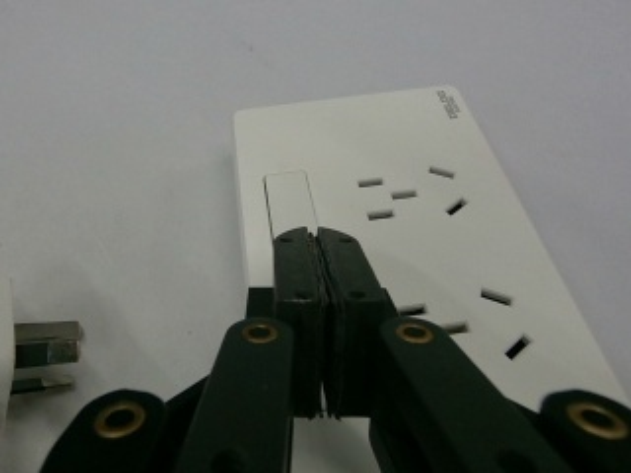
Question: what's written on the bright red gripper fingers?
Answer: the gripper fingers are black, not red, and there's no writing to be seen on them.

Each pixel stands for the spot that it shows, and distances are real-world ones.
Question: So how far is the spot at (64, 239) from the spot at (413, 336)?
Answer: Just about 5.3 in.

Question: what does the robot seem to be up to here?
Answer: maybe pressing a switch or plugging something in

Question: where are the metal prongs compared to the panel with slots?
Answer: to the left of it

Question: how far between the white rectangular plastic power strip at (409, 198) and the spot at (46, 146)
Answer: Approximately 6.1 in.

